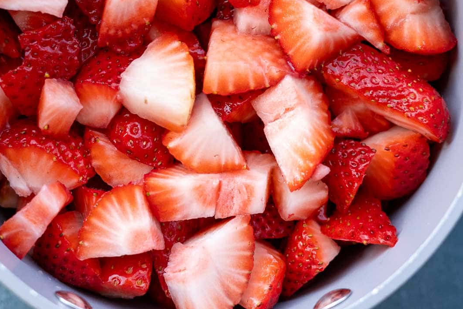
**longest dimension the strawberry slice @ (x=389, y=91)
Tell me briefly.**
Approximately 3.8 centimetres.

